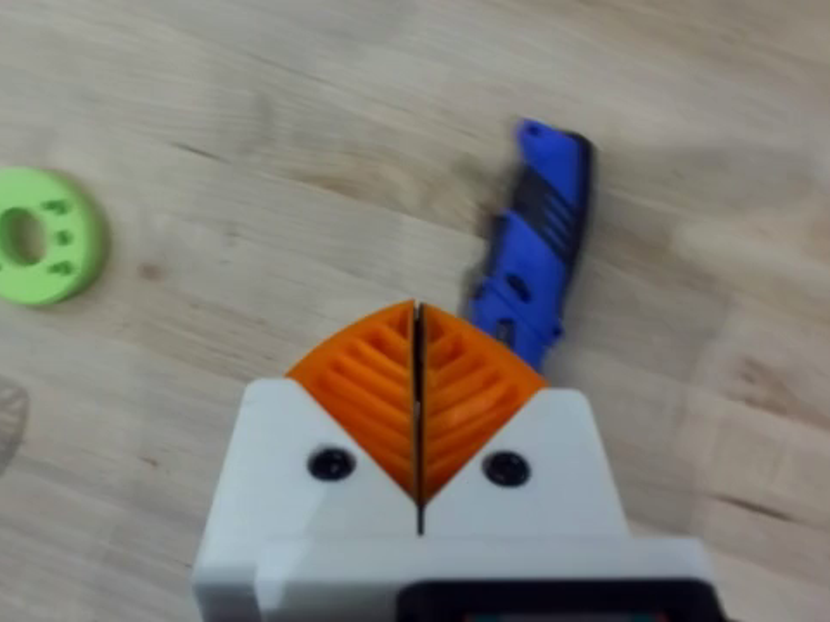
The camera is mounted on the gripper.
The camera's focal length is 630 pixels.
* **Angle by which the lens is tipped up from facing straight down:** 10°
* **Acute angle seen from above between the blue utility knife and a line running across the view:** 75°
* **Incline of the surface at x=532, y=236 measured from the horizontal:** 8°
